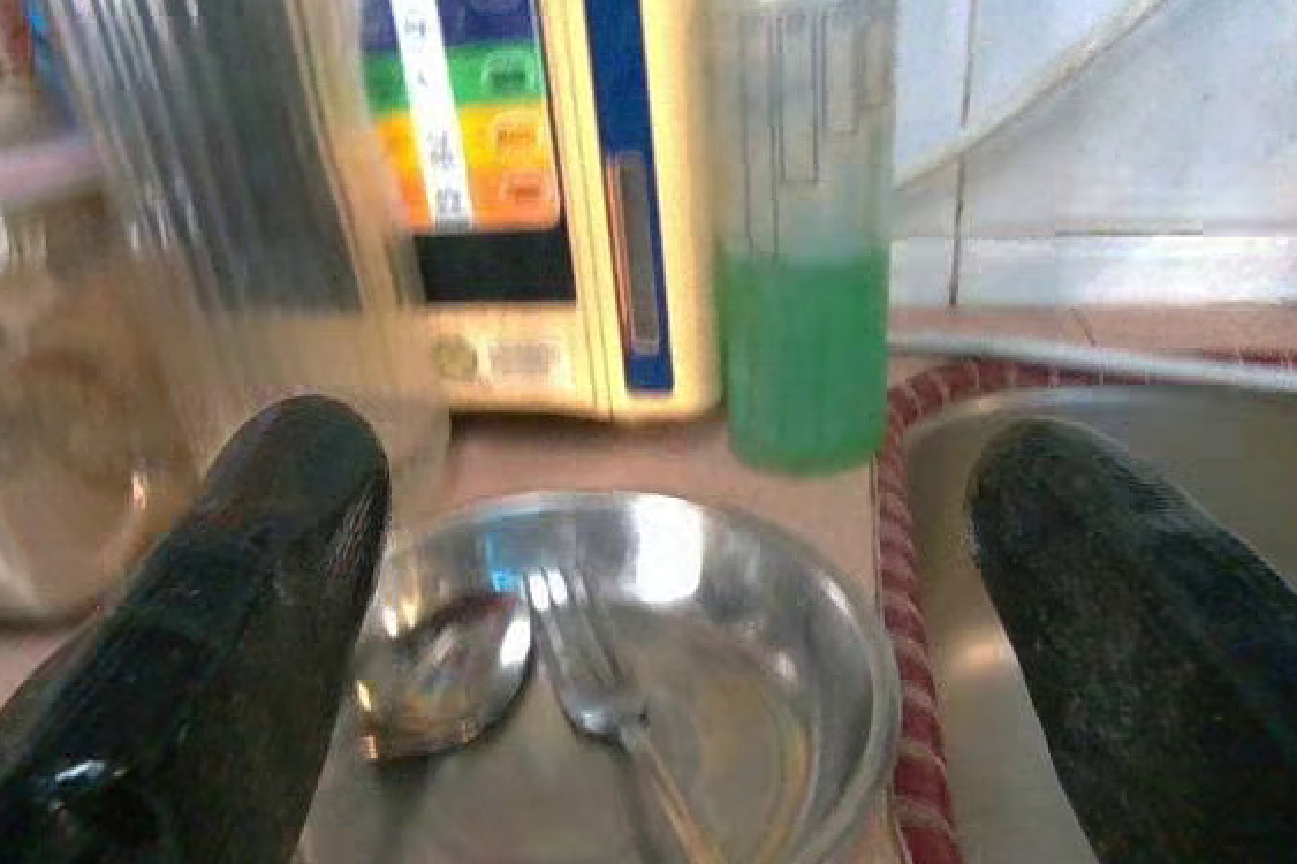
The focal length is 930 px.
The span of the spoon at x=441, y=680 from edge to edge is 49 millimetres.
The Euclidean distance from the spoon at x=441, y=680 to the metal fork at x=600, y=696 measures 42 millimetres.
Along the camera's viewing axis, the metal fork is 244 millimetres out.
